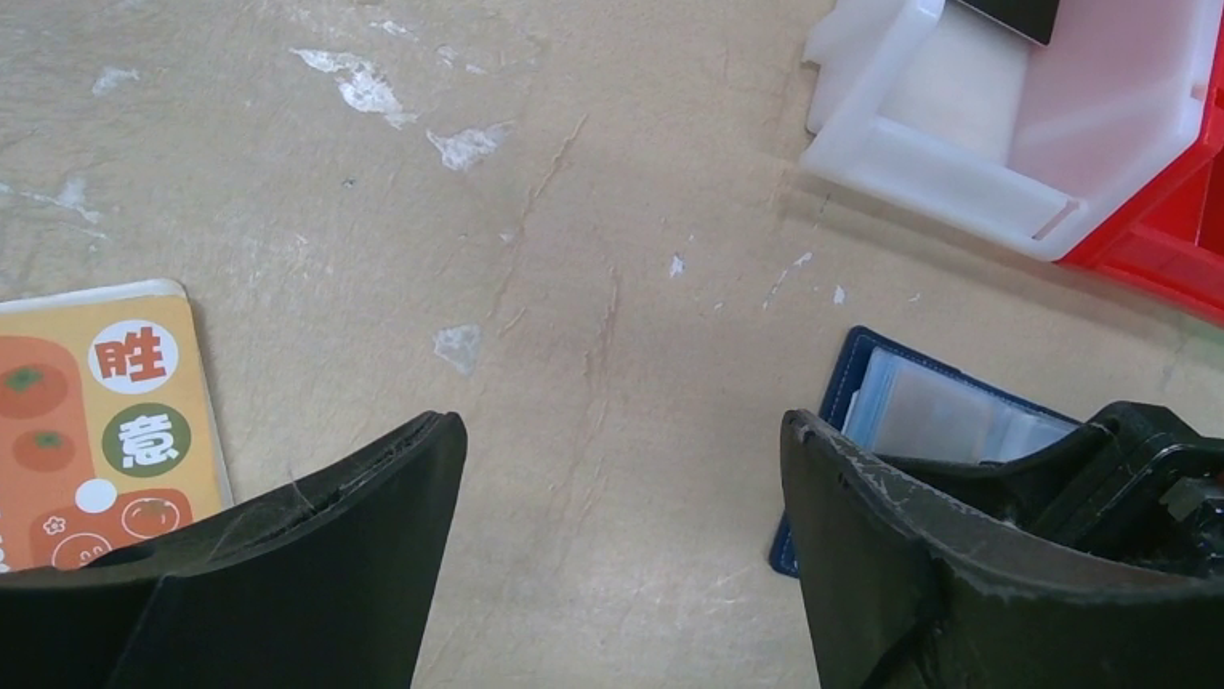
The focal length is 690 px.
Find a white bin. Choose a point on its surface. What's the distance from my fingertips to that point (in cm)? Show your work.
Where the fingertips would meet: pixel (618, 427), depth ≈ 14.8 cm
White bin: pixel (1000, 132), depth ≈ 30.5 cm
Forward = object depth - fingertip depth = 30.5 - 14.8 = 15.7 cm
Right of the fingertips ≈ 16.2 cm
Down from the fingertips ≈ -10.5 cm
Total distance = sqrt(forward^2 + right^2 + down^2) = sqrt(15.7^2 + 16.2^2 + (-10.5)^2) = 24.9 cm
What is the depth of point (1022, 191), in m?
0.256
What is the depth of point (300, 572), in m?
0.079
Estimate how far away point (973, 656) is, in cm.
6.2
